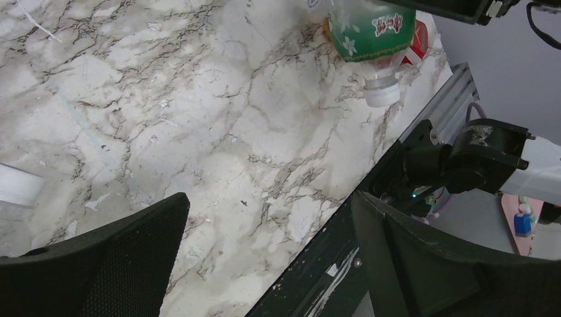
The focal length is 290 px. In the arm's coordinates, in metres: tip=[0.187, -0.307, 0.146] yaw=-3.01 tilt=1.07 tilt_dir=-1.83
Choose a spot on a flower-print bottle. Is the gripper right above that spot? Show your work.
Flower-print bottle: pixel (370, 23)
Where the gripper would land: (187, 191)
Error right in the image ≈ 0.088 m
Error up in the image ≈ 0.125 m
Image right, in the arm's axes = (cos(yaw), sin(yaw)) = (cos(-3.01), sin(-3.01)) = (-0.991, -0.131)
Image up, in the arm's axes = (-sin(yaw), cos(yaw)) = (0.131, -0.991)
Move = error right * image right + error up * image up = 0.088 * (-0.991, -0.131) + 0.125 * (0.131, -0.991) = (-0.071, -0.135) m
Target = tip + move = (0.187, -0.307) + (-0.071, -0.135) = (0.116, -0.442) m
Distance to move = sqrt((-0.071)^2 + (-0.135)^2) = 0.153 m
Lined up (within 0.02 m)? 0.153 >= 0.02, so no
